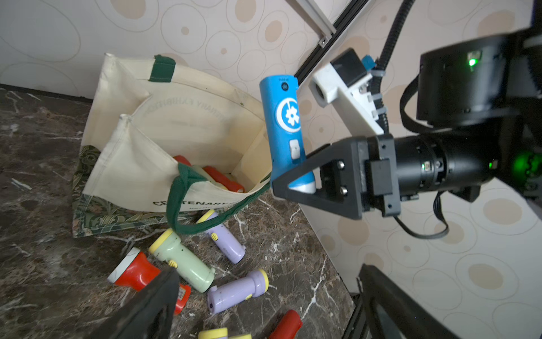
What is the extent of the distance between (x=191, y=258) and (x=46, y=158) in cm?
28.8

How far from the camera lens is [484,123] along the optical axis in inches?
6.45

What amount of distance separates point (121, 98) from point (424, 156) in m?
0.34

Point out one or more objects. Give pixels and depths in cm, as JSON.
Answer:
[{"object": "tote bag", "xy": [176, 117], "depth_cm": 37.3}, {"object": "blue flashlight", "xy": [285, 126], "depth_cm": 18.5}]

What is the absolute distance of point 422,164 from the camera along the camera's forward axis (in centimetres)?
17.1

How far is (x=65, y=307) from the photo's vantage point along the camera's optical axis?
0.798ft

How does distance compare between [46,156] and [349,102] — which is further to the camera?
[46,156]

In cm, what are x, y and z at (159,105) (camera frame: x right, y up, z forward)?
(-19.4, 10.8, 33.9)

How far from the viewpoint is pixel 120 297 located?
280mm

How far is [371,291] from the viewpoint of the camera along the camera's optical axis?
0.279ft

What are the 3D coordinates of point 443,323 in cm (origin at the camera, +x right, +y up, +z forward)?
(48.5, -39.6, 52.2)

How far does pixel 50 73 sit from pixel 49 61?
2.4 cm

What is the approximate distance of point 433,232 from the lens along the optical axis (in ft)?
1.73

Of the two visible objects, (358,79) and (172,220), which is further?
(172,220)

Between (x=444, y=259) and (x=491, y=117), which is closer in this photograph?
(x=491, y=117)

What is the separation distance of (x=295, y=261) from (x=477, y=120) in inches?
18.96

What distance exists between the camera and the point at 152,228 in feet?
1.17

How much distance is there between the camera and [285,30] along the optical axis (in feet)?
1.88
